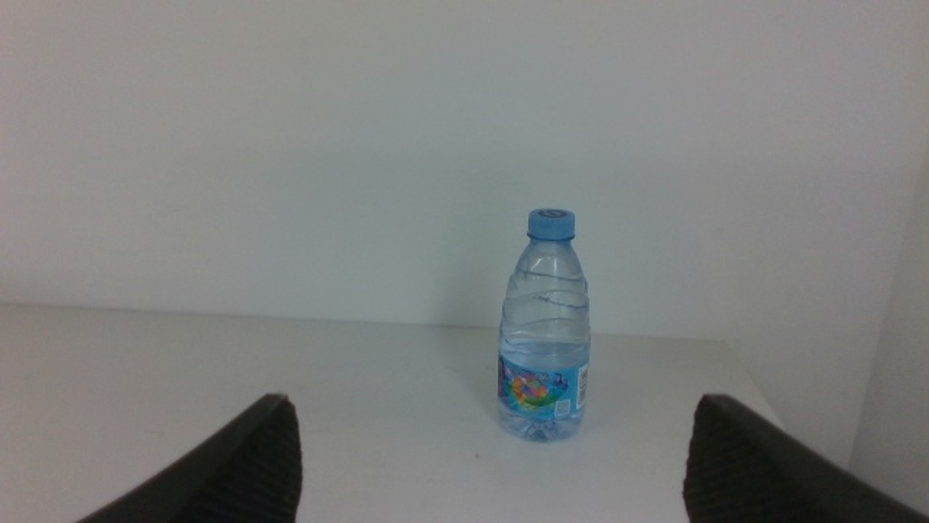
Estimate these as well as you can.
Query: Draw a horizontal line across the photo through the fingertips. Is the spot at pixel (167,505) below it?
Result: Yes.
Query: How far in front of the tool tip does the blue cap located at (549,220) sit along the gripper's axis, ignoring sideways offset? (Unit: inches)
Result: About 12.6 in, forward only.
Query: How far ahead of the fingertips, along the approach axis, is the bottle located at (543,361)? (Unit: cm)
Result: Looks like 30.8 cm.
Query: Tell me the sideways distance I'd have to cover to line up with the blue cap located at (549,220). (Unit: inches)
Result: Probably 1.9 in right.
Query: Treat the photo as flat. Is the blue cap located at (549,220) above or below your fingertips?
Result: The blue cap located at (549,220) appears above the fingertips in the photo.
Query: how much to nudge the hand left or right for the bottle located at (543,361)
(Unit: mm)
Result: For the bottle located at (543,361): 48 mm right.
